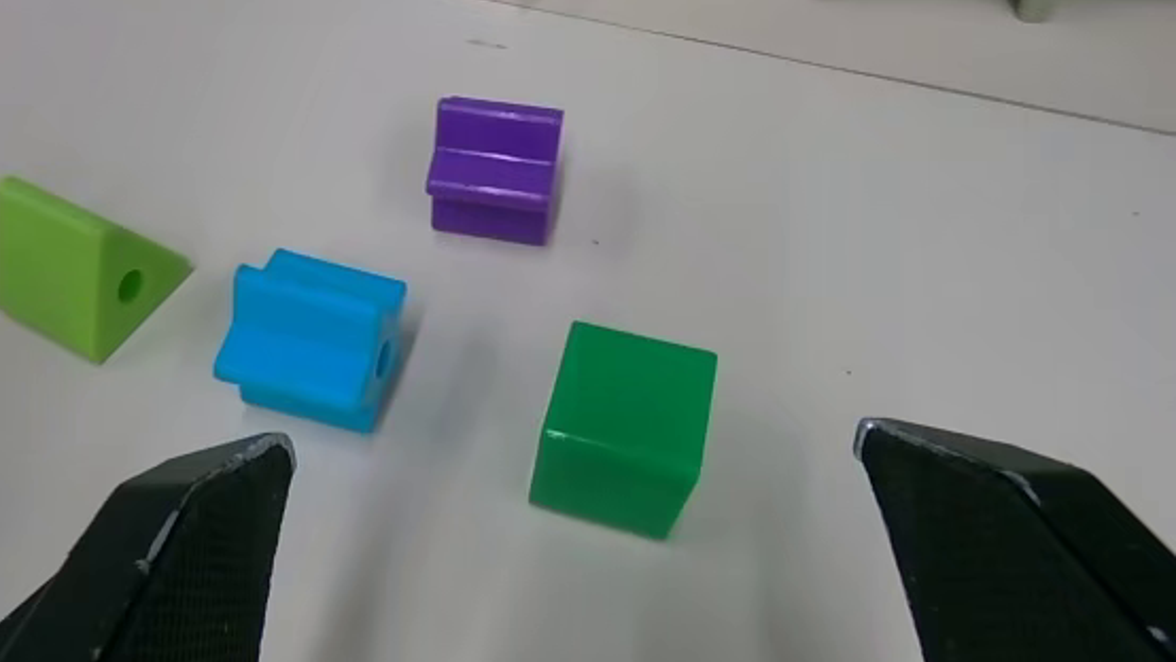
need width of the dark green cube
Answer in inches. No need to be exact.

1 inch

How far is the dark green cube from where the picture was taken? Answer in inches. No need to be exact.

6 inches

